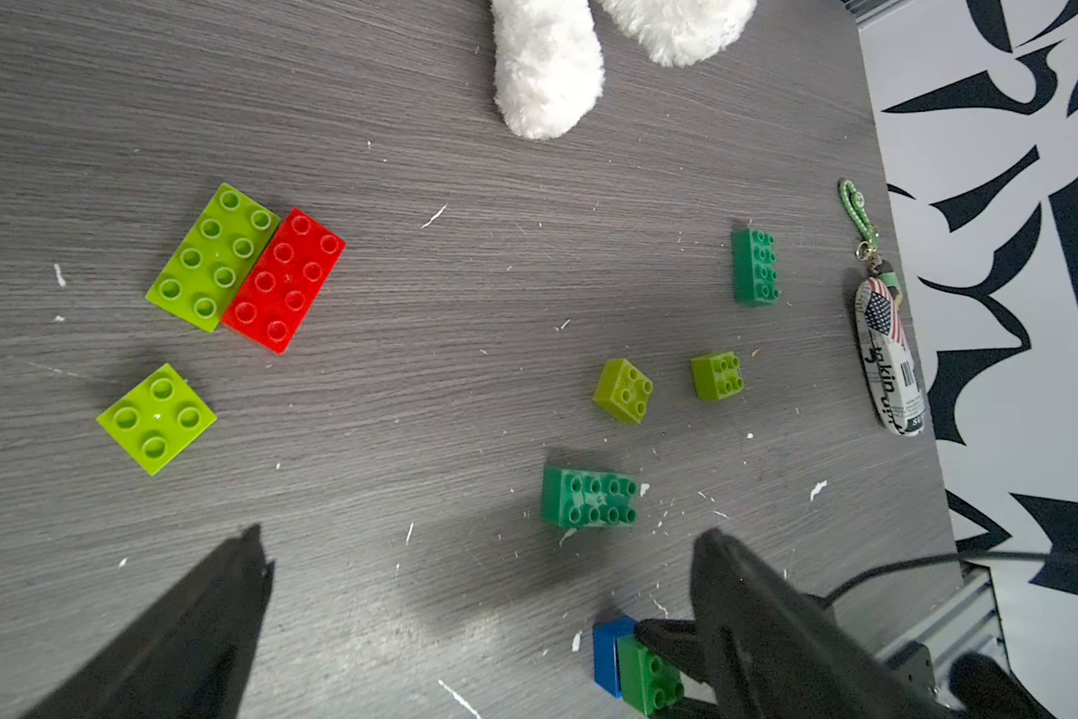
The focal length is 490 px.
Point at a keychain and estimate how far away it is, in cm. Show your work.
Location: (892, 381)
Opposite edges: (853, 184), (903, 434)
Apparent size = √((903 - 853)² + (434 - 184)²) = 255 px
Physical size ≈ 27.8 cm
Distance from the camera = focal length · physical size / apparent size = 490 · 27.8 / 255 = 53.4 cm
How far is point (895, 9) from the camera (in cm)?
69.5
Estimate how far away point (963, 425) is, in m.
0.65
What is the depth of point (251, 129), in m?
0.26
